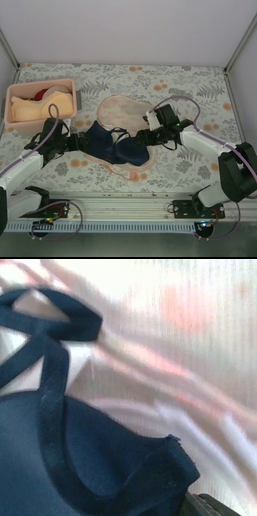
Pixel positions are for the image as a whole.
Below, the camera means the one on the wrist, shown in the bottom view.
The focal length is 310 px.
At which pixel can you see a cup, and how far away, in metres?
(44, 489), 0.143 metres

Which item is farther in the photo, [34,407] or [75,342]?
[75,342]

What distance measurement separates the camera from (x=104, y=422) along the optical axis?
15.4cm

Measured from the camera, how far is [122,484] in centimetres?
13.6

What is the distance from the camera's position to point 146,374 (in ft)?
0.572

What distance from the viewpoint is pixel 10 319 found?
189 mm

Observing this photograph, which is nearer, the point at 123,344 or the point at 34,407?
the point at 34,407

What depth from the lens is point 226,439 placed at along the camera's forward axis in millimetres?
159

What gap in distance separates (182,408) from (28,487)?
89 mm

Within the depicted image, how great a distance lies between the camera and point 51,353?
17.5 cm

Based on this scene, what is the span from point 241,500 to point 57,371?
0.113 m

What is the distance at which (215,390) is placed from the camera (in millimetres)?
162

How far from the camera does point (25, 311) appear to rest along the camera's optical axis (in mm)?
191

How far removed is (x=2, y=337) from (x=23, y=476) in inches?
4.21

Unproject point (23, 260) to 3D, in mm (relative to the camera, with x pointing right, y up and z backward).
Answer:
(-72, 87, -207)

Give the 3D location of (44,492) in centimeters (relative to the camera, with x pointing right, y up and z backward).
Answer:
(-4.0, -5.1, -14.3)

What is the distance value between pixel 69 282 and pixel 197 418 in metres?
0.113

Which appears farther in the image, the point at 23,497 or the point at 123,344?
the point at 123,344
